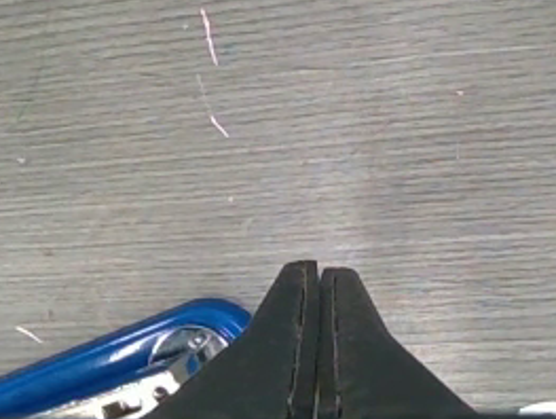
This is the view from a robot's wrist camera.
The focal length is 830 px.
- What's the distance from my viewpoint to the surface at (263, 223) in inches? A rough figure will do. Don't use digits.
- Ten inches
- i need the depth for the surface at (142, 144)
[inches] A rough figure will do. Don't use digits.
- Ten inches
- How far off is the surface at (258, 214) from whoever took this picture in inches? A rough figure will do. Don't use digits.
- Ten inches
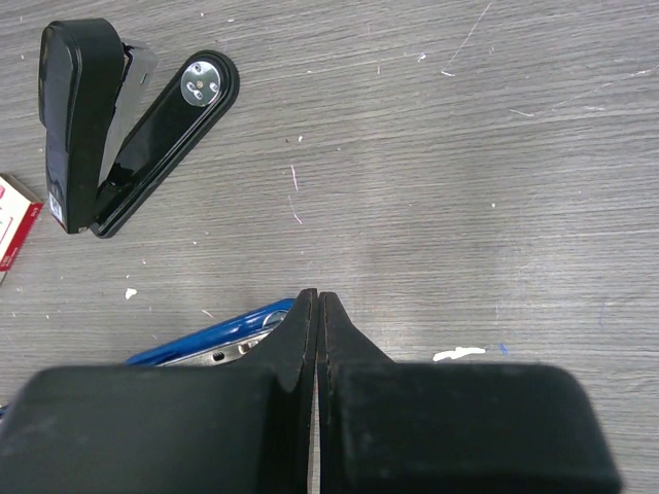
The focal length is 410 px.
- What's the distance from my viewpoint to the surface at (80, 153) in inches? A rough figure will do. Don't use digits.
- Nine inches
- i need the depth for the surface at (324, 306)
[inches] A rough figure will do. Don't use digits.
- Five inches
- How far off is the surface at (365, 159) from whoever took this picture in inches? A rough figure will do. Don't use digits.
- Ten inches
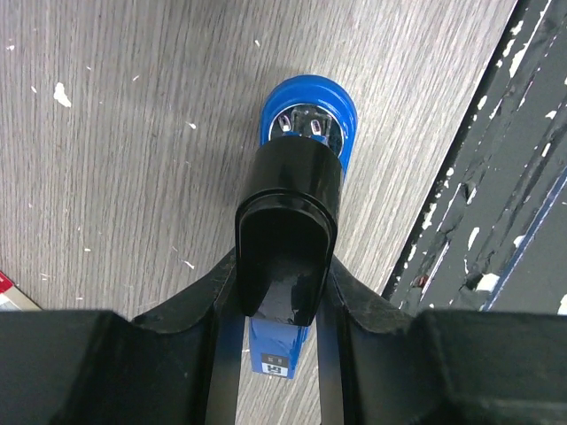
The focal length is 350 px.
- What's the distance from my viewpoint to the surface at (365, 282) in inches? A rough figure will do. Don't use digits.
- Eight inches
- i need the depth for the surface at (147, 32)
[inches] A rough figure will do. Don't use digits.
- Six inches
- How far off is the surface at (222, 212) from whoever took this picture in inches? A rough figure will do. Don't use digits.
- Seven inches
